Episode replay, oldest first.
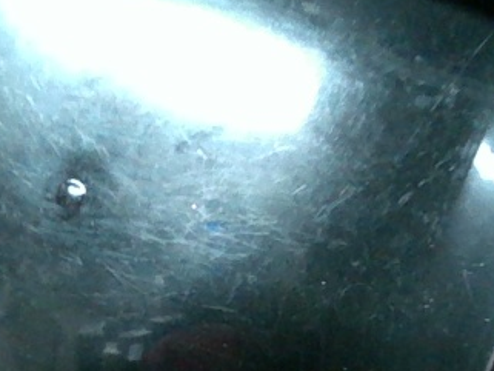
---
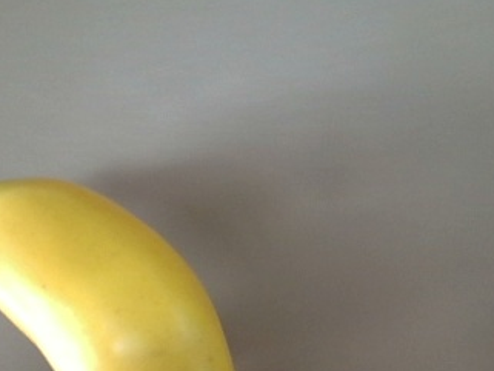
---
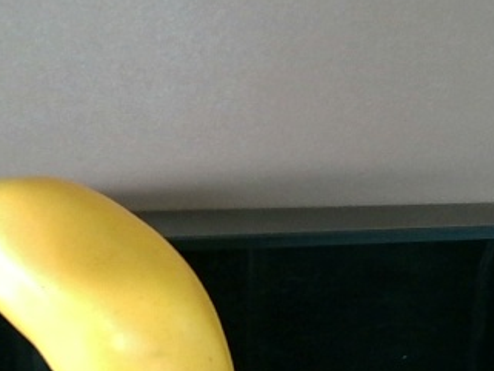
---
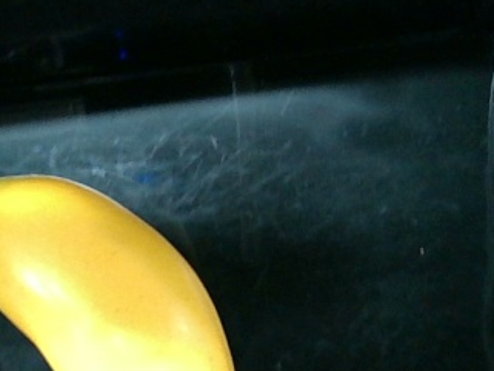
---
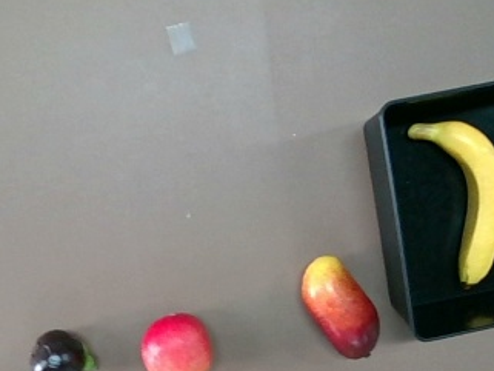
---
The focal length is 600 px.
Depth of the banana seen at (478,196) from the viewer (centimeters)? 64.9 centimeters
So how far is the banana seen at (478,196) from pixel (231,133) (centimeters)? 27.4 centimeters
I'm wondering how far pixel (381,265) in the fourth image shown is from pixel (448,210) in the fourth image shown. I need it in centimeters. 3.0 centimeters
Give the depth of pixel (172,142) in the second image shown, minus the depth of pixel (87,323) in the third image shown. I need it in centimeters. 16.7 centimeters
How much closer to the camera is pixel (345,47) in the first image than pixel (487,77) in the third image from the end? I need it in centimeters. 8.3 centimeters
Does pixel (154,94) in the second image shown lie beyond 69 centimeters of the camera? no
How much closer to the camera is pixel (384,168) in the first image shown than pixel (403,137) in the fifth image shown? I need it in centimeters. 49.4 centimeters
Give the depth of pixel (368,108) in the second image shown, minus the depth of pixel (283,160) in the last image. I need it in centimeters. -39.2 centimeters
